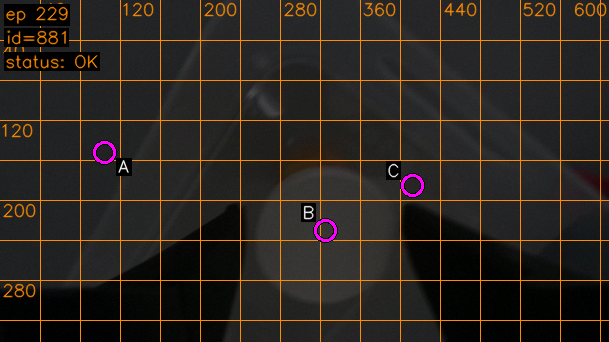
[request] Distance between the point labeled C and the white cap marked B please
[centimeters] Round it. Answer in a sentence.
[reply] A string stretched from the point labeled C to the white cap marked B would measure 9 cm.
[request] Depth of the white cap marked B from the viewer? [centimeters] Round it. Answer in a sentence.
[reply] The image puts the white cap marked B at a depth of 10 cm.
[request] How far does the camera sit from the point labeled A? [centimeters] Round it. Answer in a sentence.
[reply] The distance between the lens and the point labeled A is 16 cm.
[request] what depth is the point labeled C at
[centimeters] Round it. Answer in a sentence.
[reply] From where the picture was taken, the point labeled C is about 17 cm away.
